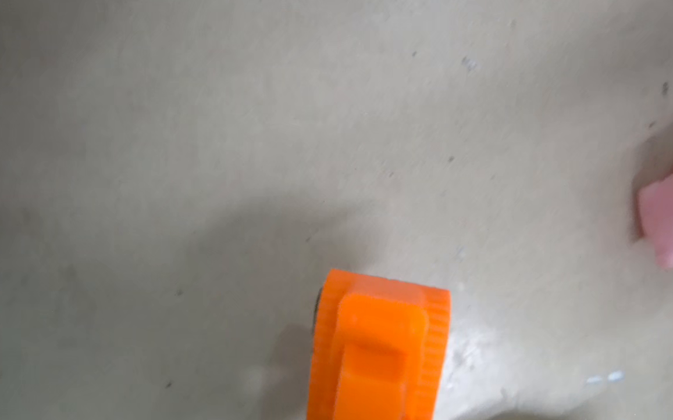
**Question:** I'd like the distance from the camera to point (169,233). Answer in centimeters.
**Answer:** 11.9 cm, roughly.

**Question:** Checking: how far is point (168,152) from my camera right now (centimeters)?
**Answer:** Roughly 11.9 cm.

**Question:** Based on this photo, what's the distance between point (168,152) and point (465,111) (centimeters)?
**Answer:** The distance is about 9.2 cm.

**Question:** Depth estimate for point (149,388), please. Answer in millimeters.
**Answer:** That's 119 mm.

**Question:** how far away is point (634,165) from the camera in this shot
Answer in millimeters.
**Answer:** Around 133 mm.

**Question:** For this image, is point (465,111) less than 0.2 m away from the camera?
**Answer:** Yes.

